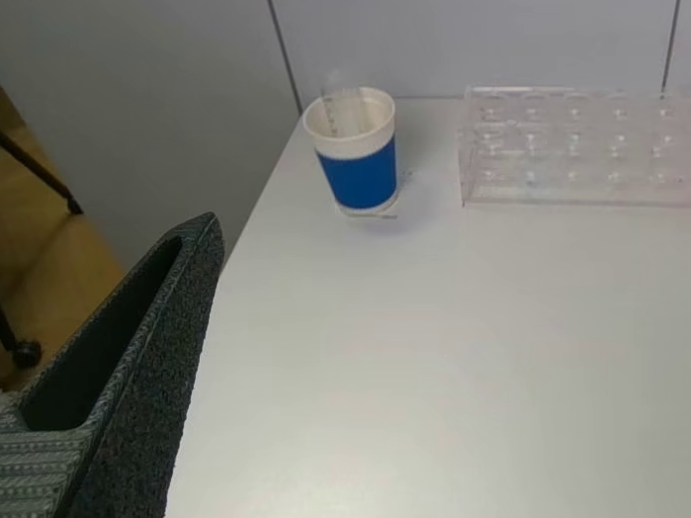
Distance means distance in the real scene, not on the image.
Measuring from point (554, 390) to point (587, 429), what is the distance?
0.036 metres

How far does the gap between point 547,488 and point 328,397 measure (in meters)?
0.164

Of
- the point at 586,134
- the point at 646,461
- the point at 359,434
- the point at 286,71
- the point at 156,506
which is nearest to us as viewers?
the point at 156,506

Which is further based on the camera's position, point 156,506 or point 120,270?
point 120,270

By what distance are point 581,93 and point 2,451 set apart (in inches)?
25.03

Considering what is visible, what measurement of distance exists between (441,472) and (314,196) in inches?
12.62

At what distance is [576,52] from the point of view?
624mm

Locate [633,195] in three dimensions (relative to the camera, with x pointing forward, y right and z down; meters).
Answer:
(0.536, 0.256, -0.057)

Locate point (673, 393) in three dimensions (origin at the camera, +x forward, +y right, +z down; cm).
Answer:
(40.6, 22.2, 9.2)

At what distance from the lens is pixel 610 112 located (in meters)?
0.592

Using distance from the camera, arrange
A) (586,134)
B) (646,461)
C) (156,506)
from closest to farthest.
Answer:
(156,506)
(646,461)
(586,134)

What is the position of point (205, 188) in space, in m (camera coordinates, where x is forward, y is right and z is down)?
(0.965, -0.200, -0.104)

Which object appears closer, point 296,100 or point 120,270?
point 296,100

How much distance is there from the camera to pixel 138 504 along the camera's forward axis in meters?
0.087

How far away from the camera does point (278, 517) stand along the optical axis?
409 millimetres

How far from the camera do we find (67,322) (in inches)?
71.88

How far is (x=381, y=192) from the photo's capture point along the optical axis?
57.5 centimetres

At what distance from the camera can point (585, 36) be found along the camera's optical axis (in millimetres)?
607

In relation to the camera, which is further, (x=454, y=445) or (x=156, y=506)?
(x=454, y=445)

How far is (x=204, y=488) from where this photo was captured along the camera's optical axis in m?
0.435

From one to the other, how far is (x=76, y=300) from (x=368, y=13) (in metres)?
1.481

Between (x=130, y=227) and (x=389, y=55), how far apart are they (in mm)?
585

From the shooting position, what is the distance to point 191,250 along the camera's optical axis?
0.111 m
